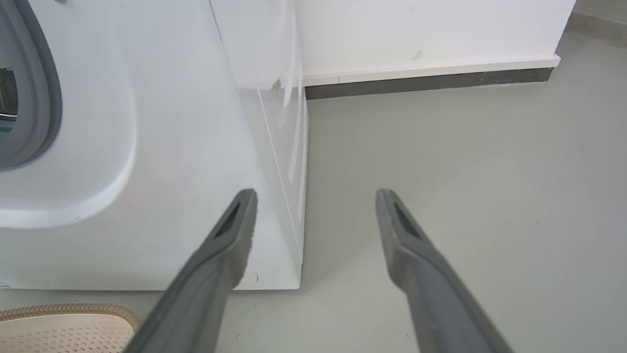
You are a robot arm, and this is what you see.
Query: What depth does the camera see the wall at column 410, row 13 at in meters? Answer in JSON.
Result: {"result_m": 0.723}
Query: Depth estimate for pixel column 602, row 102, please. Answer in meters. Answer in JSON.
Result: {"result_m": 0.762}
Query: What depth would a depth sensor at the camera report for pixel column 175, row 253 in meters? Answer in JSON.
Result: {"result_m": 0.397}
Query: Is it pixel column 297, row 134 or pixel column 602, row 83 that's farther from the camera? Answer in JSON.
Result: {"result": "pixel column 602, row 83"}
